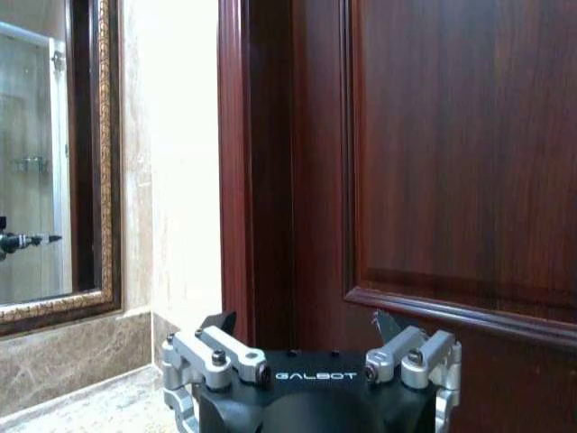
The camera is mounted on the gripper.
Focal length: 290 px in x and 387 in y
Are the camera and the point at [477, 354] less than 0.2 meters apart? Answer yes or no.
no
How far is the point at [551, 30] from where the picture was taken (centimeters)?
30.7 centimeters
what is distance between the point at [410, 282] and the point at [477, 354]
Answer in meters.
0.100 meters
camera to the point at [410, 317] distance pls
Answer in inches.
16.1 inches
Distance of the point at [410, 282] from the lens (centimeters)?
41.0 centimeters
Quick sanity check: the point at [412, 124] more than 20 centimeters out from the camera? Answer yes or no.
yes
